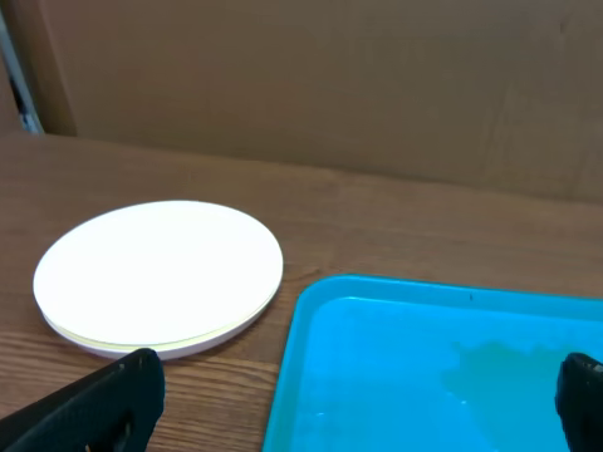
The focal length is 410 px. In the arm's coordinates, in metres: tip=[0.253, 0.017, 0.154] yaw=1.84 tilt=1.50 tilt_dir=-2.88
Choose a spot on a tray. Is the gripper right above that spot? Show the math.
Tray: pixel (422, 363)
Going straight down, the gripper lands: below the image
Error right in the image ~ 0.070 m
Error up in the image ~ 0.151 m
Image right, in the arm's axes = (cos(yaw), sin(yaw)) = (cos(1.84), sin(1.84)) = (-0.266, 0.964)
Image up, in the arm's axes = (-sin(yaw), cos(yaw)) = (-0.964, -0.266)
Move = error right * image right + error up * image up = 0.070 * (-0.266, 0.964) + 0.151 * (-0.964, -0.266) = (-0.164, 0.027) m
Target = tip + move = (0.253, 0.017) + (-0.164, 0.027) = (0.089, 0.044) m
Length of the move = sqrt((-0.164)**2 + 0.027**2) = 0.166 m
Lined up (within 0.02 m)? 0.166 >= 0.02, so no
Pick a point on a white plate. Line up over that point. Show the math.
White plate: pixel (156, 276)
Going straight down, the gripper lands: below the image
Error right in the image ~ -0.161 m
Error up in the image ~ 0.223 m
Image right, in the arm's axes = (cos(yaw), sin(yaw)) = (cos(1.84), sin(1.84)) = (-0.266, 0.964)
Image up, in the arm's axes = (-sin(yaw), cos(yaw)) = (-0.964, -0.266)
Move = error right * image right + error up * image up = -0.161 * (-0.266, 0.964) + 0.223 * (-0.964, -0.266) = (-0.172, -0.215) m
Target = tip + move = (0.253, 0.017) + (-0.172, -0.215) = (0.081, -0.198) m
Length of the move = sqrt((-0.172)**2 + (-0.215)**2) = 0.275 m
Lined up before moving (within 0.02 m)? 0.275 >= 0.02, so no
